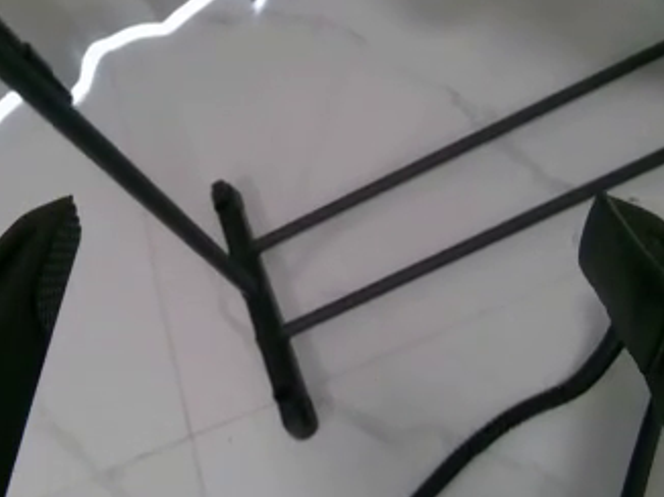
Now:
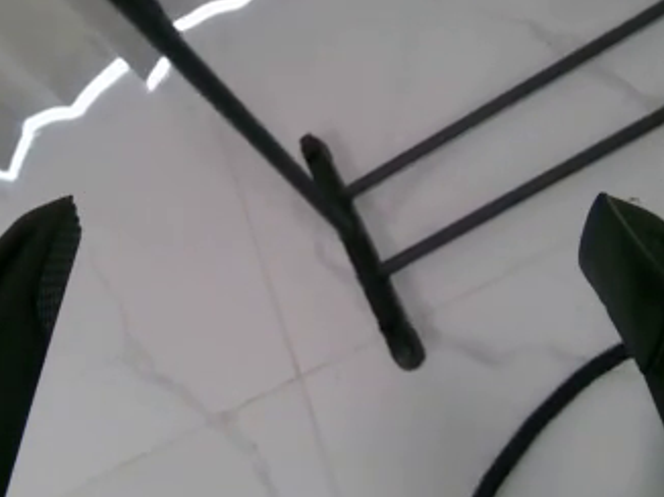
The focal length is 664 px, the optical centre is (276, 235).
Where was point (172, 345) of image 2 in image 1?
[63, 390]
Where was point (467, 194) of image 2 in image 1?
[373, 260]
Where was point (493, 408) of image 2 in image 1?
[380, 486]
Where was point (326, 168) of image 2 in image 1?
[237, 218]
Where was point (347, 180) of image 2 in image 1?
[256, 233]
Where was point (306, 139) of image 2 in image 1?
[218, 185]
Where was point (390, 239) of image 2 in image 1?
[294, 300]
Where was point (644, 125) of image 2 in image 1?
[547, 209]
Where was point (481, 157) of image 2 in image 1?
[390, 224]
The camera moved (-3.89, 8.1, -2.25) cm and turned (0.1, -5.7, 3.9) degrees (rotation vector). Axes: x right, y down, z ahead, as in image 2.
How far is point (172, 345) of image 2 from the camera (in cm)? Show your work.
In image 1: (63, 390)
Lens distortion: small
Corrected for the turn = (63, 390) rotated by (-0.1, 5.7, -3.9) degrees = (144, 399)
Parallax in y = 399 - 345 = 54 px
Pixels from centre = 399 - 235 = 164 px
Depth = (focal length * move down - pixels from centre * move ahead) / parallax = (664 * 8.1 - 164 * (-2.25)) / 54 = (5378.4 - (-369)) / 54 = 5747.4 / 54 = 106.4 cm
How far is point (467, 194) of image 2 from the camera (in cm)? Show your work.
In image 1: (373, 260)
Lens distortion: small
Corrected for the turn = (373, 260) rotated by (-0.1, 5.7, -3.9) degrees = (443, 253)
Parallax in y = 253 - 194 = 59 px
Pixels from centre = 253 - 235 = 18 px
Depth = (focal length * move down - pixels from centre * move ahead) / parallax = (664 * 8.1 - 18 * (-2.25)) / 59 = (5378.4 - (-40.5)) / 59 = 5418.9 / 59 = 91.8 cm
